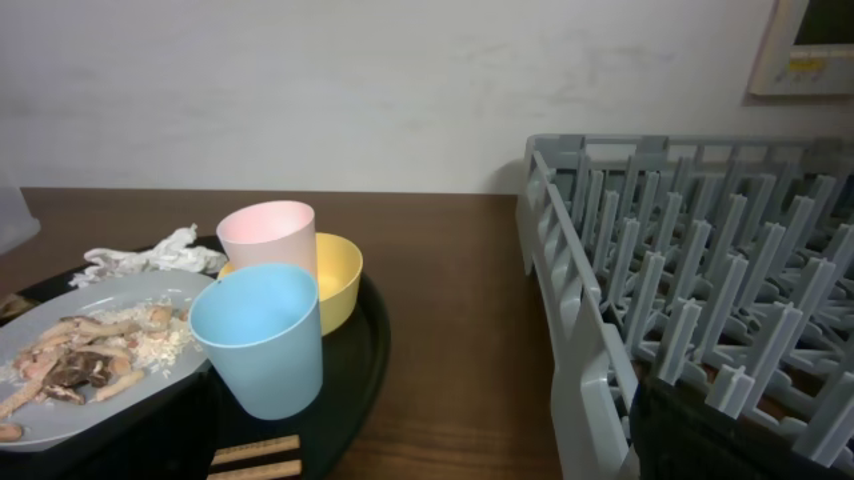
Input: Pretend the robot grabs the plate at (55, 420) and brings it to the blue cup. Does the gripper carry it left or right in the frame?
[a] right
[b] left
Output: [a]
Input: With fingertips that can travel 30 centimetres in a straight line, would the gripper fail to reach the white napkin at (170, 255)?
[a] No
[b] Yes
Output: [b]
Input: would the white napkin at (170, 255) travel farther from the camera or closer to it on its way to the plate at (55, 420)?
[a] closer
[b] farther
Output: [a]
